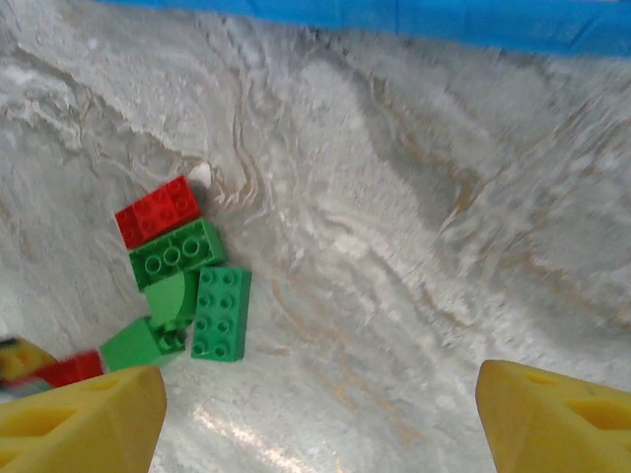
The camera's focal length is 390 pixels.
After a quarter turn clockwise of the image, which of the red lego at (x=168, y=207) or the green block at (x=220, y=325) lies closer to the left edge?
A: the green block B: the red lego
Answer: A
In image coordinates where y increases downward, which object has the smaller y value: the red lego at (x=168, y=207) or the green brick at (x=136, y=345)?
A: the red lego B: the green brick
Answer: A
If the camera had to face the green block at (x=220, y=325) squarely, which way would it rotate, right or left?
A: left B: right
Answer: A
